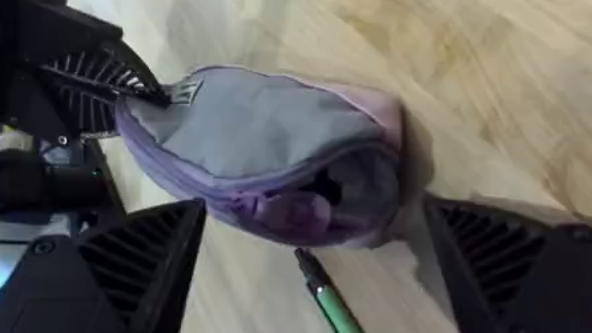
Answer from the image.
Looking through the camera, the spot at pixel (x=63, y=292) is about 0.13 metres away.
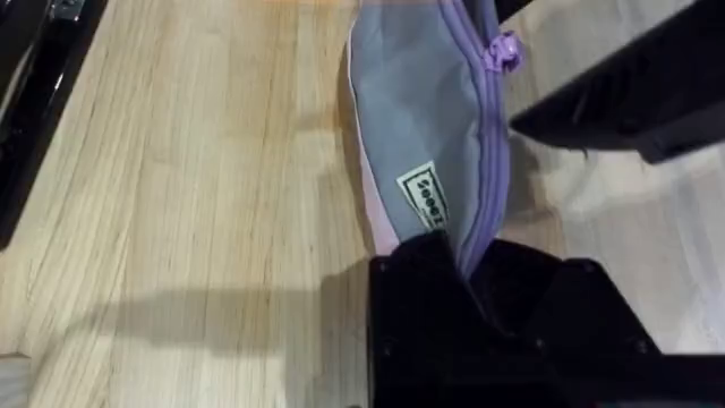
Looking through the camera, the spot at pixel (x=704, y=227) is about 0.30 metres away.
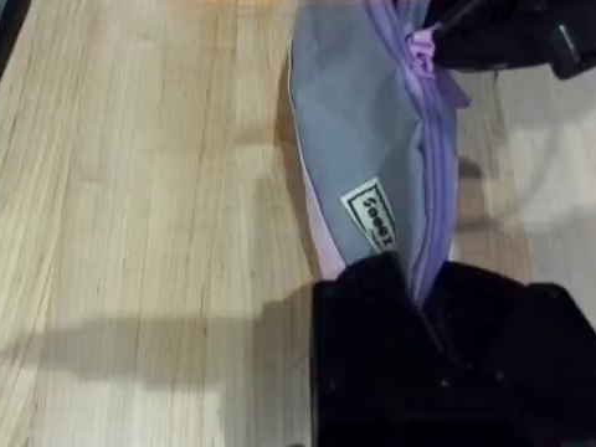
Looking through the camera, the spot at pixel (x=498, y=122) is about 0.31 metres away.
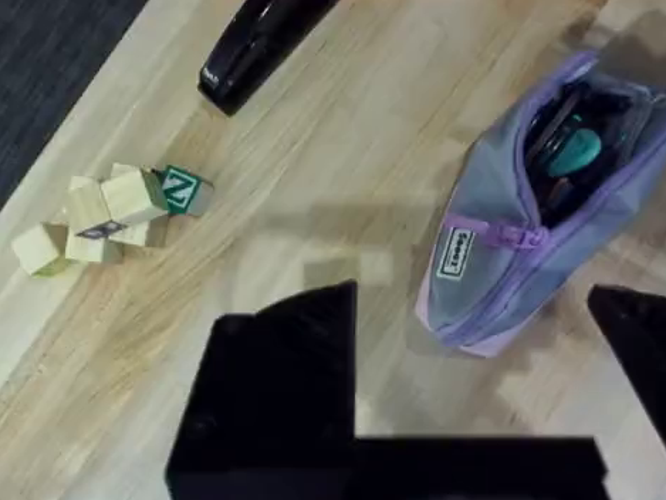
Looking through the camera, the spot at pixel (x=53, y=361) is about 0.42 metres away.
